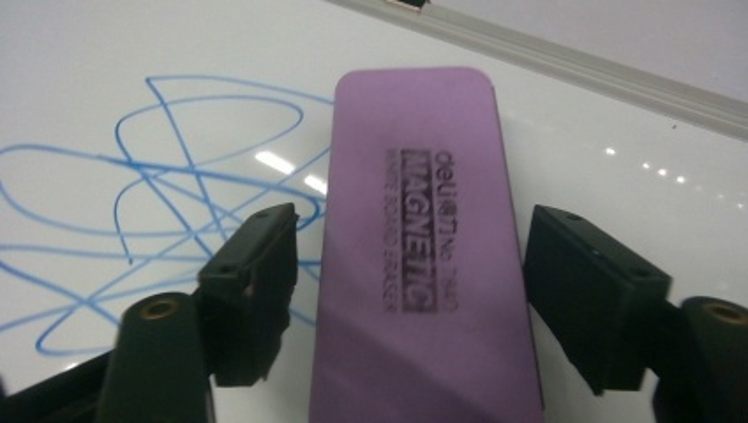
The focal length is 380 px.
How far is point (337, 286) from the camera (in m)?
0.086
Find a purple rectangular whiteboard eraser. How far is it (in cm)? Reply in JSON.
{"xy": [424, 349], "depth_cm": 7.9}
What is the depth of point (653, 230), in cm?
12.6
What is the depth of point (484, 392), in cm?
7.6
